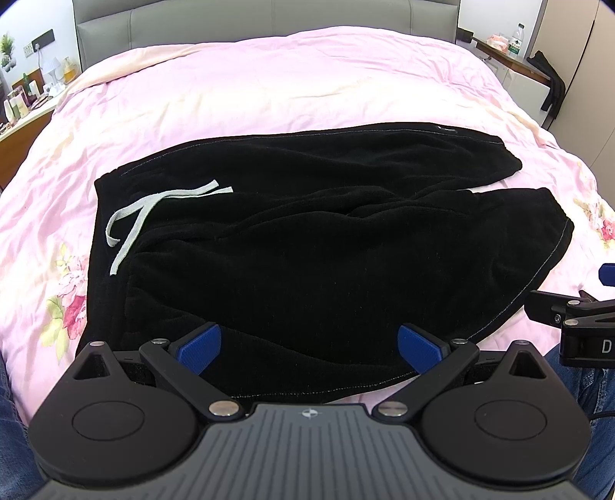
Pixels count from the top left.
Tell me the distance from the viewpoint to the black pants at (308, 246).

35.2 cm.

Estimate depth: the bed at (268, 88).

57.7 cm.

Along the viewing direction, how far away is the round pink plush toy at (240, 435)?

Not in view.

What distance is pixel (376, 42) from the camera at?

67.3 cm.

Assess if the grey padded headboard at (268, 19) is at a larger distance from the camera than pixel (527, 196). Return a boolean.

True

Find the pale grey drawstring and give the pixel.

(145, 210)

